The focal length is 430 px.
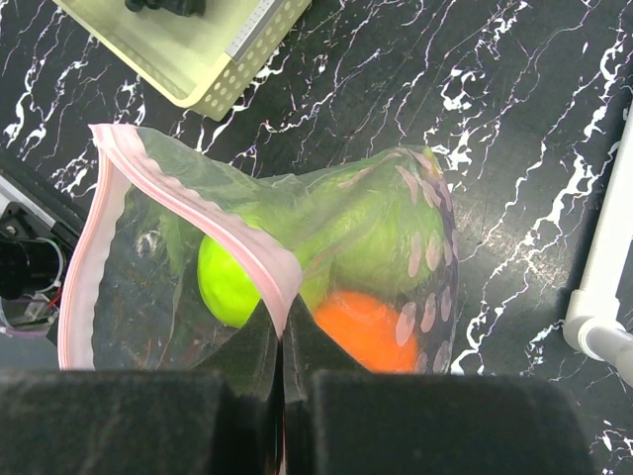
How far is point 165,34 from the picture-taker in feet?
1.583

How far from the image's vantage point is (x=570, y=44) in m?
0.399

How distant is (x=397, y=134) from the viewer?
42.7 cm

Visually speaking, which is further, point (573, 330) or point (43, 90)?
point (43, 90)

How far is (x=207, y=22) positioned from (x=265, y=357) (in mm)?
480

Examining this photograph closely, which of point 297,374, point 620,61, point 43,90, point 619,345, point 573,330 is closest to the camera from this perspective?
point 297,374

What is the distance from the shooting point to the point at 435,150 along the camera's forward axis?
0.420 metres

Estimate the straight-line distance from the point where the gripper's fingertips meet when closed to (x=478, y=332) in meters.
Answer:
0.310

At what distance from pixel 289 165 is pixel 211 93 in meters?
0.105

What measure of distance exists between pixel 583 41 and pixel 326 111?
0.235m

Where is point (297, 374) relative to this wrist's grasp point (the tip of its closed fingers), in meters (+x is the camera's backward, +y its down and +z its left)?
(0.070, 0.005, -0.009)

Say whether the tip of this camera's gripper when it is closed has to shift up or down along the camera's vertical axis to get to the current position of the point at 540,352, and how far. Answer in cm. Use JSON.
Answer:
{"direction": "down", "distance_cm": 8.2}

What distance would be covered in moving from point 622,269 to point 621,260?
0.092 ft

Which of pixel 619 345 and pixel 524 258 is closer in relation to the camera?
pixel 619 345

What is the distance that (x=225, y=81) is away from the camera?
41.6cm

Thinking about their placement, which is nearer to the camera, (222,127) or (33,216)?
(222,127)

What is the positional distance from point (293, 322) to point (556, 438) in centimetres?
8.3

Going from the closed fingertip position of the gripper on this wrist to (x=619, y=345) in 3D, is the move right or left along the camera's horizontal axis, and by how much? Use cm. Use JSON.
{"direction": "right", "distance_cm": 20.8}

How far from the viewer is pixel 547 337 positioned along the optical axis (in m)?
0.393

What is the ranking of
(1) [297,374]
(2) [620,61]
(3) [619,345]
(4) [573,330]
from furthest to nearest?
1. (2) [620,61]
2. (4) [573,330]
3. (3) [619,345]
4. (1) [297,374]

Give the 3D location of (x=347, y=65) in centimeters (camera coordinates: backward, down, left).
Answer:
(-44.0, -17.5, -3.1)

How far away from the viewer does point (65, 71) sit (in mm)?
516

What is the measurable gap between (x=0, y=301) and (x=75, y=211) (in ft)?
0.538

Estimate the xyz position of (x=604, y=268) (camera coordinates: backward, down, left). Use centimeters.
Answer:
(-36.4, 2.6, -23.5)

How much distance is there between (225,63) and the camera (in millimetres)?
382

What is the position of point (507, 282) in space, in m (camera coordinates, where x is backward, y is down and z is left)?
(-0.402, 0.041, -0.173)

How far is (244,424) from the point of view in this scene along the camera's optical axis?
0.048m
